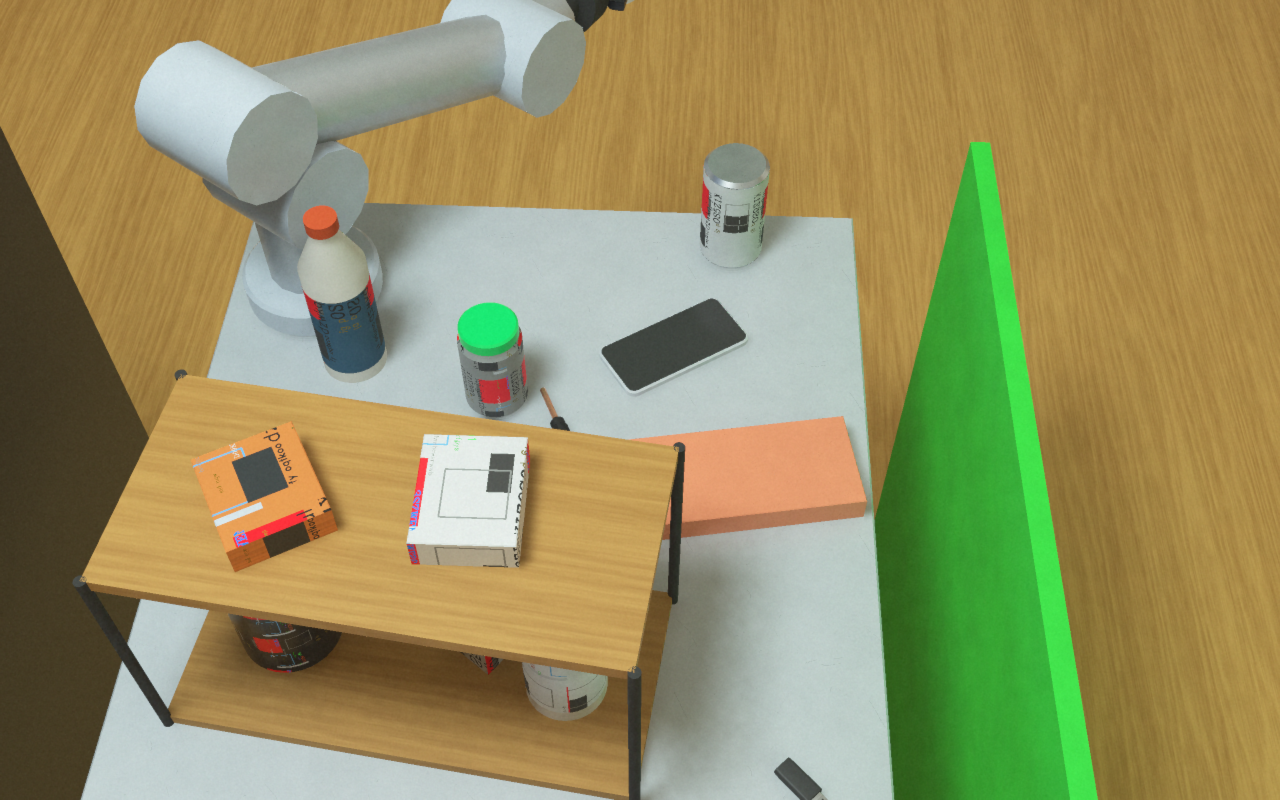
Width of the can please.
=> About 0.2 ft
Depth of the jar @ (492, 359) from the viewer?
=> About 4.1 ft
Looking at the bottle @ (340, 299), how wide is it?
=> About 0.2 ft
